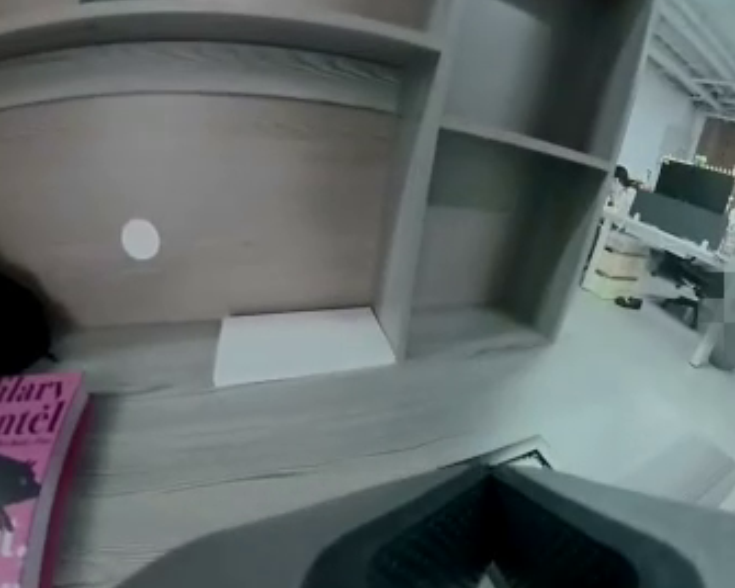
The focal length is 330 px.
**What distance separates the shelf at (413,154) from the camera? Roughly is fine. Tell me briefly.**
The depth of the shelf at (413,154) is 31 centimetres.

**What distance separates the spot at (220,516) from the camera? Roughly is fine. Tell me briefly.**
The depth of the spot at (220,516) is 22 centimetres.

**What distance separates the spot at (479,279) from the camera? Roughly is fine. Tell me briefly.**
The depth of the spot at (479,279) is 52 centimetres.

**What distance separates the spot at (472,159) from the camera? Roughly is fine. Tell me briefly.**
The depth of the spot at (472,159) is 42 centimetres.

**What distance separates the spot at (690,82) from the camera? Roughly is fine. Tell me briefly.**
The depth of the spot at (690,82) is 236 centimetres.

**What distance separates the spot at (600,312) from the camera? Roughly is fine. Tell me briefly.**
The depth of the spot at (600,312) is 205 centimetres.

